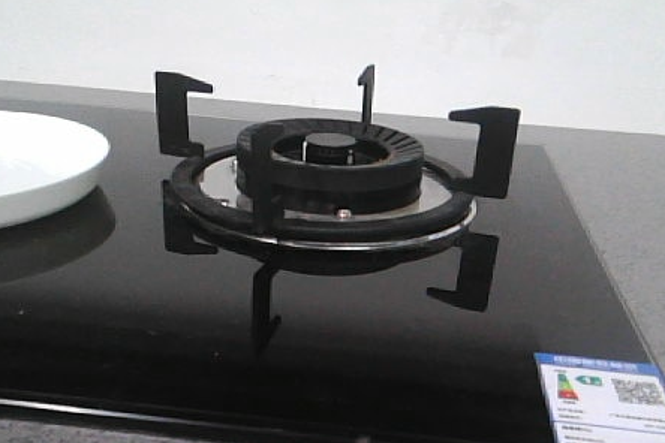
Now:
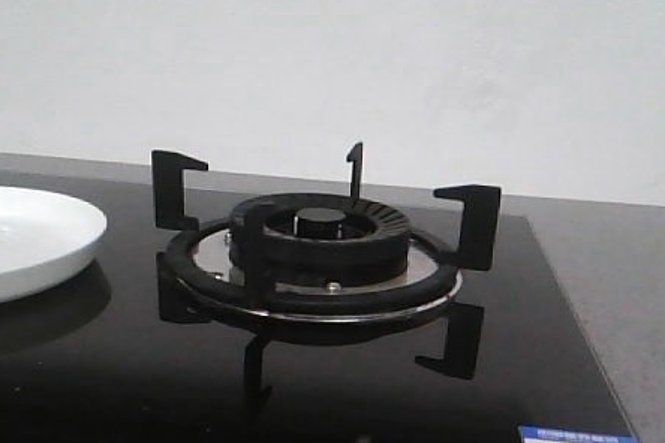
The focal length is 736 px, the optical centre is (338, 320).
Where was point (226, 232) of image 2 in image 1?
[233, 159]
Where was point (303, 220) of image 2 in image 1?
[312, 145]
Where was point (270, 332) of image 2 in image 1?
[279, 260]
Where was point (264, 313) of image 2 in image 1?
[272, 240]
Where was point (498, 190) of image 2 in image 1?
[517, 113]
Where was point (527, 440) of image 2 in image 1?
[544, 367]
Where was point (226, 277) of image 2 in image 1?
[234, 204]
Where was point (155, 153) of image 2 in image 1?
[157, 75]
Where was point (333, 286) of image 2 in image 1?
[343, 213]
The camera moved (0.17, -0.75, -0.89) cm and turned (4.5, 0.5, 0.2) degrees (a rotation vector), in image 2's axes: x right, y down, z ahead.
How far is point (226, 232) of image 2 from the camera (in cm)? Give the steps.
Match in image 1: (233, 159)
Lens distortion: small
Corrected for the turn = (233, 159) rotated by (-4.5, -0.5, -0.2) degrees = (227, 219)
Shift in y = 219 - 232 = -13 px
Pixels from centre = 219 - 320 = -101 px
Depth = (focal length * move down - pixels from centre * move ahead) / shift = (736 * (-0.75) - (-101) * (-0.89)) / (-13) = (-552 - 89.89) / (-13) = -641.89 / (-13) = 49.4 cm
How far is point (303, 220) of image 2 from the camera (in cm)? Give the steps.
Match in image 1: (312, 145)
Lens distortion: small
Corrected for the turn = (312, 145) rotated by (-4.5, -0.5, -0.2) degrees = (306, 205)
Shift in y = 205 - 220 = -15 px
Pixels from centre = 205 - 320 = -115 px
Depth = (focal length * move down - pixels from centre * move ahead) / shift = (736 * (-0.75) - (-115) * (-0.89)) / (-15) = (-552 - 102.35) / (-15) = -654.35 / (-15) = 43.6 cm
